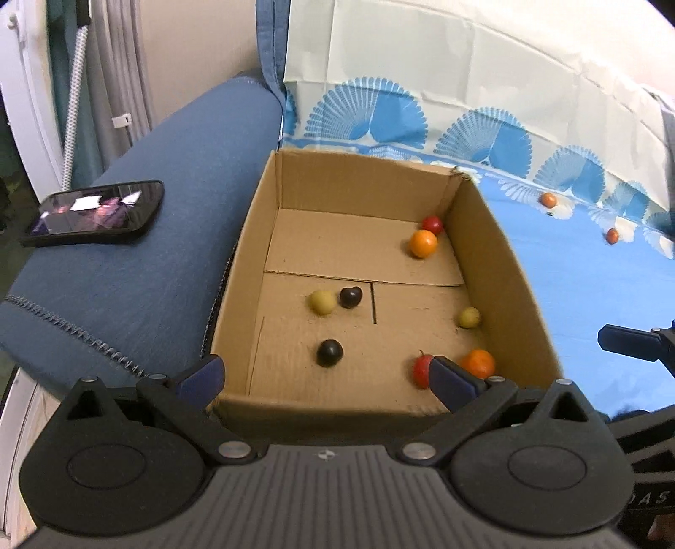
Q: If the camera were centred on the phone and should pan to centre the yellow-green fruit at column 322, row 300, which pan direction would be an error, left or right?
A: left
Q: Rebuilding this photo as paper cutout layers, should the orange at column 422, row 245 be placed behind the phone?
A: yes
Q: Numbering them 1 and 2 from the right in this photo, which gets number 1, the phone or the yellow-green fruit at column 322, row 300?
A: the yellow-green fruit
Q: Which side of the image centre has room free of the blue cushion at column 144, row 296, right or left?
A: right
Q: If the robot must leave behind whichever item appears nearer the bottom of the photo, which of the phone or the yellow-green fruit at column 322, row 300 does it take?
A: the phone
